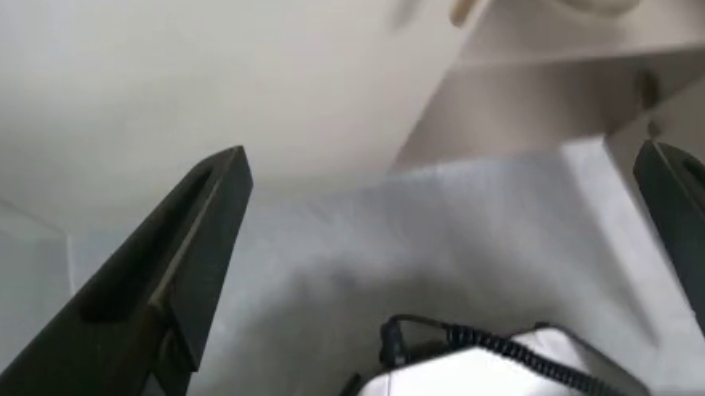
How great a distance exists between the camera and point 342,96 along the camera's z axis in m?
0.455

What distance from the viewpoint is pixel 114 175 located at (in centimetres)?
52.6

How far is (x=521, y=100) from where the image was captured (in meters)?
0.829

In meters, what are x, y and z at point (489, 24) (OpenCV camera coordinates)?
(0.138, -0.173, 0.503)

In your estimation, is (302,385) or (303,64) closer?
(303,64)

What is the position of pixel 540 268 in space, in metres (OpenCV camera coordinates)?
(0.328, 0.123, 0.874)

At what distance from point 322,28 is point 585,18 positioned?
1.046ft

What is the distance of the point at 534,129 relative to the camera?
0.824 metres

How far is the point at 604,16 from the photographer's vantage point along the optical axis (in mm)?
510

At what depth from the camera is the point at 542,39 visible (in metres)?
0.506

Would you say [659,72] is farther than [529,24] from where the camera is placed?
Yes

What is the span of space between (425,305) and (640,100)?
46.3 cm

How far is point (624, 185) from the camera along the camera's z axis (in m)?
0.943

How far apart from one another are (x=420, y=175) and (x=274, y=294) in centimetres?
31.2

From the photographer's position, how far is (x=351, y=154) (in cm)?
63.1

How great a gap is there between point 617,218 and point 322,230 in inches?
21.47

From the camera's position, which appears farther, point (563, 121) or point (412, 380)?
point (563, 121)

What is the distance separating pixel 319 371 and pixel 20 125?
1.730ft

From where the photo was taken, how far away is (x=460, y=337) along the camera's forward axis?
0.574m

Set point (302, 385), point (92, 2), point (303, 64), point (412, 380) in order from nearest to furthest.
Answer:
point (92, 2) → point (303, 64) → point (412, 380) → point (302, 385)

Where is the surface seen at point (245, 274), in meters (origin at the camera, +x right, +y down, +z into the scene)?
(-0.155, 0.115, 0.798)

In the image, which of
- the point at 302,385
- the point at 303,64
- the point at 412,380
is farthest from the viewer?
the point at 302,385

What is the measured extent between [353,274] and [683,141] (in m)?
0.528
